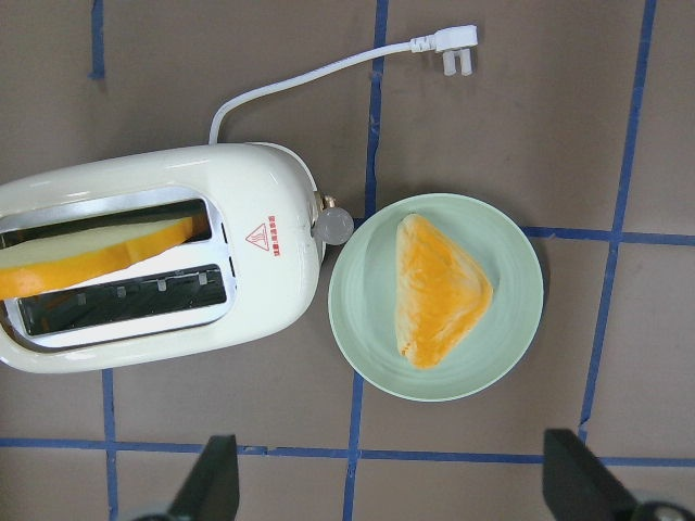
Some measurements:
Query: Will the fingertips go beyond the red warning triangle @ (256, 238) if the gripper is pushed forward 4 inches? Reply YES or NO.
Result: NO
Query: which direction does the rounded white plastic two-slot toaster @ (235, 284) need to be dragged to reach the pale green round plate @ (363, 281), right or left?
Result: right
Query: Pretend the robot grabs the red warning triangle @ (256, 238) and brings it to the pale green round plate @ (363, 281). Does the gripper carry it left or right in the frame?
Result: right
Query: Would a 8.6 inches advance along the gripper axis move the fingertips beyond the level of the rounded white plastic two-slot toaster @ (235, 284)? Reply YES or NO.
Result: YES
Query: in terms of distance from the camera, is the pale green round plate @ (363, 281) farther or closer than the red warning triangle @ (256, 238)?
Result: farther
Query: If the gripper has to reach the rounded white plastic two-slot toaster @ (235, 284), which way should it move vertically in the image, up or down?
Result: up
